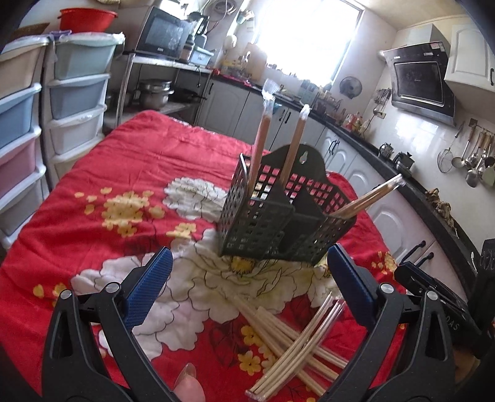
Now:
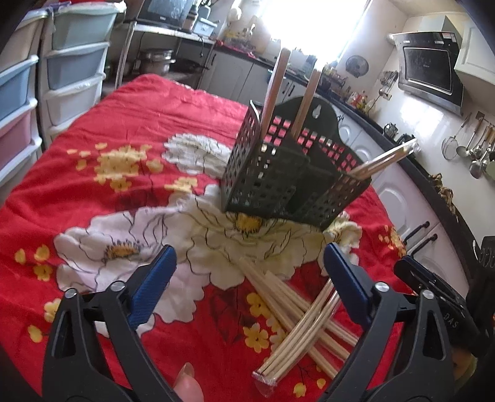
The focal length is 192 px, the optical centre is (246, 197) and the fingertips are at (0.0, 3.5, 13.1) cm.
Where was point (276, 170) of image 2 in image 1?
[265, 220]
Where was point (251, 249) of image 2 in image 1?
[245, 288]
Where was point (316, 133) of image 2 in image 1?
[304, 177]
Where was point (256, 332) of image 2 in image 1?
[250, 358]
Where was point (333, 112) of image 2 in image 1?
[320, 155]
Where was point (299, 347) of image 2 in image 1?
[289, 369]
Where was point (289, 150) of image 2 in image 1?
[275, 203]
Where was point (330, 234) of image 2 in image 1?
[320, 268]
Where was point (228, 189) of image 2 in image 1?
[223, 235]
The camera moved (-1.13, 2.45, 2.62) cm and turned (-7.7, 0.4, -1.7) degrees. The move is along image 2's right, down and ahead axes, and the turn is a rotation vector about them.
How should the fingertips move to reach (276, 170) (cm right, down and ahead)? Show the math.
Match in image 1: (265, 220)
Lens distortion: small
Corrected for the turn = (265, 220) rotated by (7.7, -0.4, 1.7) degrees = (263, 195)
Parallax in y = 195 - 170 = 25 px
Pixels from centre = 195 - 197 = -2 px
Depth = (focal length * move down - pixels from centre * move ahead) / parallax = (192 * 2.45 - (-2) * 2.62) / 25 = (470.4 - (-5.24)) / 25 = 475.64 / 25 = 19.0 cm
Right of the camera = (x - centre x) * depth / focal length = (276 - 246) * 19.0 / 192 = 3.0 cm
Down from the camera = (y - centre y) * depth / focal length = (170 - 197) * 19.0 / 192 = -2.7 cm
From the fingertips = (right, down, depth) - fingertips = (3.0, -2.7, 19.0) - (0.0, 3.5, 13.1) = (3.0, -6.2, 5.9) cm
Is that point where the fingertips would close? no
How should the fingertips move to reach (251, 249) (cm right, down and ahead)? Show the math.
Match in image 1: (245, 288)
Lens distortion: small
Corrected for the turn = (245, 288) rotated by (7.7, -0.4, 1.7) degrees = (242, 258)
Parallax in x = 242 - 251 = -9 px, too small to triangulate
Depth ~ 20.3 cm
Right of the camera ~ 0.5 cm
Down from the camera ~ 5.7 cm
From the fingertips = (right, down, depth) - fingertips = (0.5, 5.7, 20.3) - (0.0, 3.5, 13.1) = (0.5, 2.2, 7.2) cm
Is that point where the fingertips would close? no
